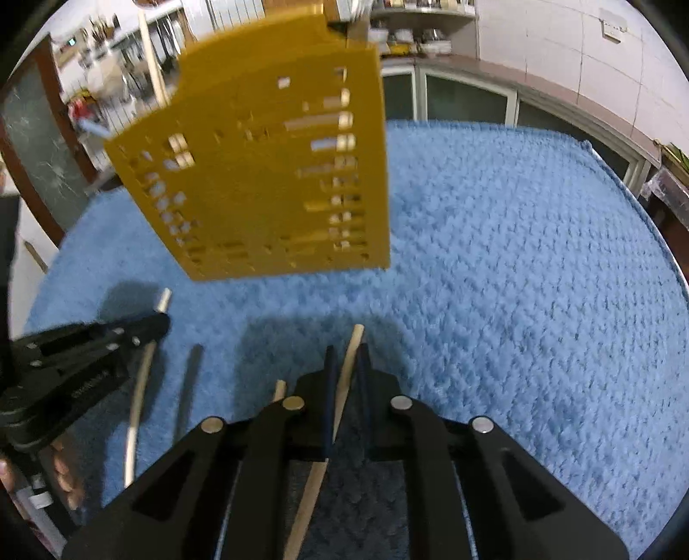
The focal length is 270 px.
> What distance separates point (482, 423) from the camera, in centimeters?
Approximately 6.2 cm.
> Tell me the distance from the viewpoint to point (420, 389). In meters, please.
Approximately 0.121 m.
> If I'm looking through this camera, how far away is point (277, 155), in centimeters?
Roughly 10.9 cm from the viewpoint.
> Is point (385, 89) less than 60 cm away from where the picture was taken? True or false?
False.
